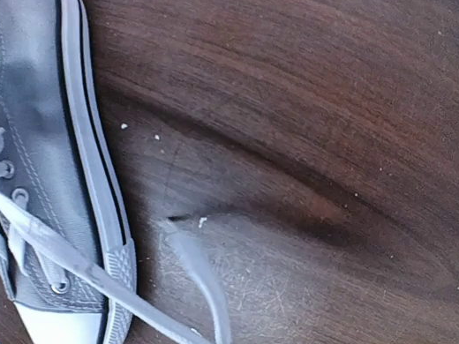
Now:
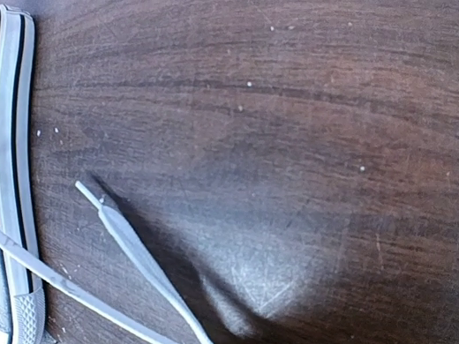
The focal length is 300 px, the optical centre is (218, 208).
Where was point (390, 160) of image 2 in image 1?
[406, 257]
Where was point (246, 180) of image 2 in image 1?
[335, 246]
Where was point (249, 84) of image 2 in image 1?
[357, 195]
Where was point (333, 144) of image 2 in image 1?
[385, 243]
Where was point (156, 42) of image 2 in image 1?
[303, 129]
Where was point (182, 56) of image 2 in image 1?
[321, 153]
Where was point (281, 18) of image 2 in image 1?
[389, 166]
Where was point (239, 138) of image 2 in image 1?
[340, 223]
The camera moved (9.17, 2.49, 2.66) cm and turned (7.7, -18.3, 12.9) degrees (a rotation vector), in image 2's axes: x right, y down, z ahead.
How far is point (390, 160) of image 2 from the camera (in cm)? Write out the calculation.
Match in image 1: (406, 257)
Lens distortion: too large to triangulate
Depth ≈ 6.1 cm
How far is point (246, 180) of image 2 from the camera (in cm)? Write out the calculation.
Match in image 1: (335, 246)
Lens distortion: too large to triangulate
Depth ≈ 8.2 cm
